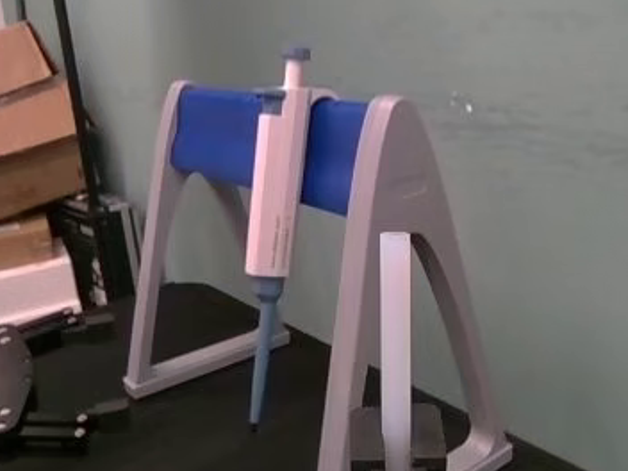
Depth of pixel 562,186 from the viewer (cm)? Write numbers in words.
seventy-five centimetres

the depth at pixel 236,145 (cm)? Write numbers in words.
fifty-four centimetres

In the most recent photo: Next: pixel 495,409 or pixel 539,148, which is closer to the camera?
pixel 495,409

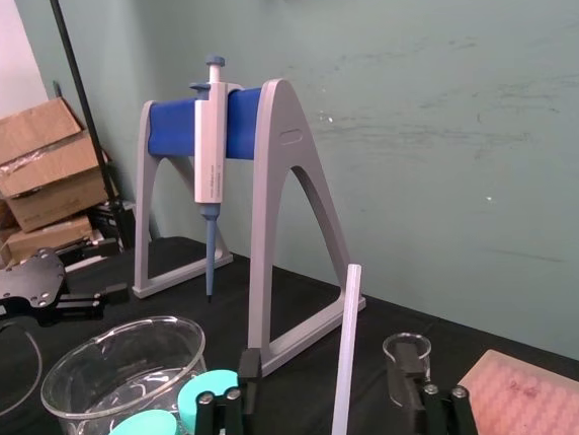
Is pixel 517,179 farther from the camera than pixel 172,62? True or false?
false

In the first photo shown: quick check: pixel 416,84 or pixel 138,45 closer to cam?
pixel 416,84

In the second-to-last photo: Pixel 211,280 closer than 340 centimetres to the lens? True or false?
true

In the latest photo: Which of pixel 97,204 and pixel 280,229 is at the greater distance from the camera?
pixel 97,204

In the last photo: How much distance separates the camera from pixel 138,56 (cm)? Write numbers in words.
one hundred thirty-one centimetres

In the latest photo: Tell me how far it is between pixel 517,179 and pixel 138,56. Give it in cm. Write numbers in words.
one hundred twenty centimetres

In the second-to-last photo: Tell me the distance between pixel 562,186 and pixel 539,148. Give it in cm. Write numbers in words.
five centimetres

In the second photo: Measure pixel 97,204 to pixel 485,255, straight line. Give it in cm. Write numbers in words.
one hundred fifty-nine centimetres

